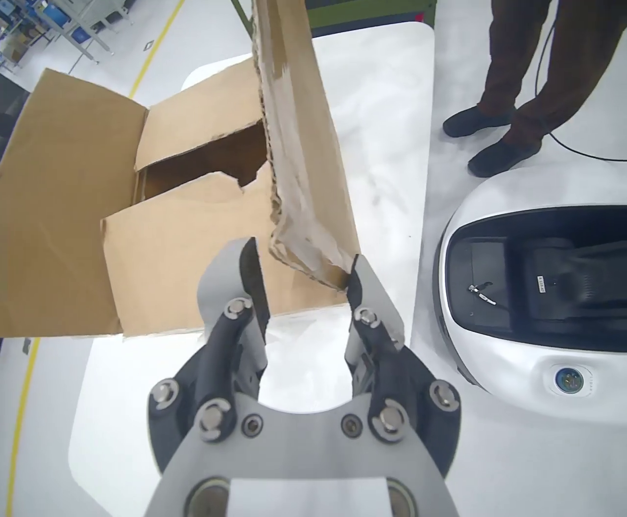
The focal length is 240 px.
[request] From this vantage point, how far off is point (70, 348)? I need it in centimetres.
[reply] 139.2 cm
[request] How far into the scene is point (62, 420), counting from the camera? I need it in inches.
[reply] 50.0 in
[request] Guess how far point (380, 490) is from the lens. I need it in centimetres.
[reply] 4.9 cm
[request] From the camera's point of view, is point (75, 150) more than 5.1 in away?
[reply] yes
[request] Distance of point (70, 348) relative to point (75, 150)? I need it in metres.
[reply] 1.842 m
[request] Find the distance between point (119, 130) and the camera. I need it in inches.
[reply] 10.7 in
